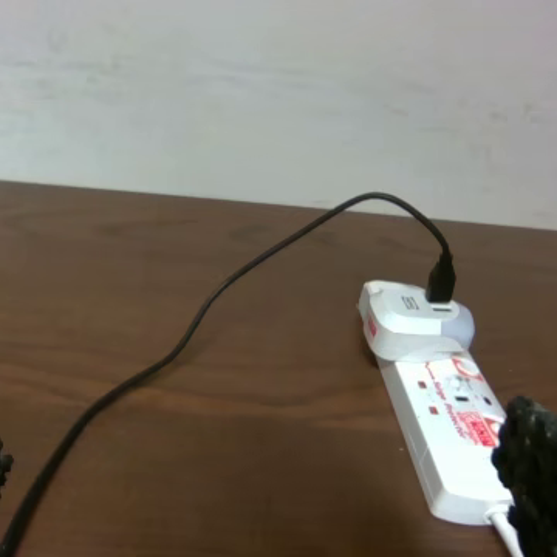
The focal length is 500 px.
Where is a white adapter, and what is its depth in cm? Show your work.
Position in the image: (418, 331)
Edges: (404, 284), (486, 523)
Span in pixels = √((486 - 404)² + (523 - 284)²) = 253 px
Actual span ≈ 15.6 cm
Distance = focal length · actual span / span in pixels = 500 · 15.6 / 253 = 30.8 cm
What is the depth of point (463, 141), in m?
0.577
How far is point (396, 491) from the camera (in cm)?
28.4
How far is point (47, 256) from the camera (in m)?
0.475
